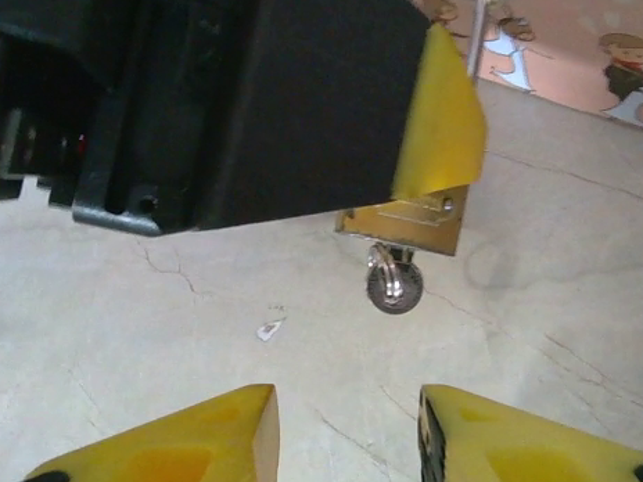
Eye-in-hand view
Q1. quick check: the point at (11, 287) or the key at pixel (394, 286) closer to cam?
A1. The key at pixel (394, 286).

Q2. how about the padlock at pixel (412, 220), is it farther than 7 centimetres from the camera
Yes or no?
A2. Yes.

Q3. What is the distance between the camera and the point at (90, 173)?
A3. About 9.3 centimetres.

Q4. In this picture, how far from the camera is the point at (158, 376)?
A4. About 19.8 centimetres.

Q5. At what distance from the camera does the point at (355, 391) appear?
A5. About 16.6 centimetres.

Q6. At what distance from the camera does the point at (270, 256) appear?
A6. About 19.7 centimetres.

